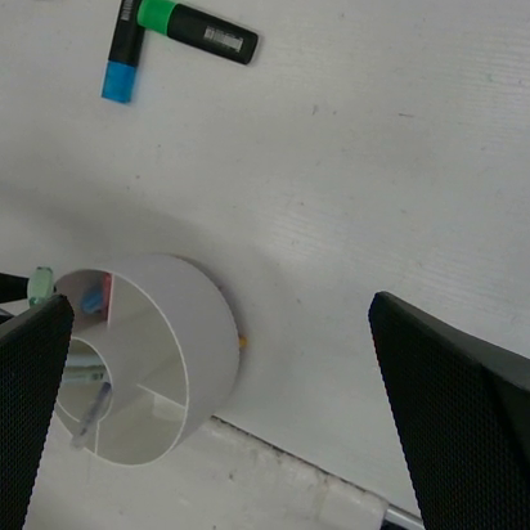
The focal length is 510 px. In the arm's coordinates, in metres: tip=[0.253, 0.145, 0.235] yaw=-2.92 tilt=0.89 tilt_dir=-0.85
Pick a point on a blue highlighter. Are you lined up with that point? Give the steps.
Blue highlighter: at (129, 35)
Spot straight below the gripper: (398, 219)
Error right in the image ≈ -0.217 m
Error up in the image ≈ 0.144 m
Image right, in the arm's axes = (cos(yaw), sin(yaw)) = (cos(-2.92), sin(-2.92)) = (-0.976, -0.220)
Image up, in the arm's axes = (-sin(yaw), cos(yaw)) = (0.220, -0.976)
Move = error right × image right + error up × image up = -0.217 × (-0.976, -0.220) + 0.144 × (0.220, -0.976) = (0.243, -0.093) m
New position = tip + move = (0.253, 0.145) + (0.243, -0.093) = (0.496, 0.052) m
Length of the move = √(0.243² + (-0.093)²) = 0.260 m
Lined up (within 0.02 m)? 0.260 ≥ 0.02, so no
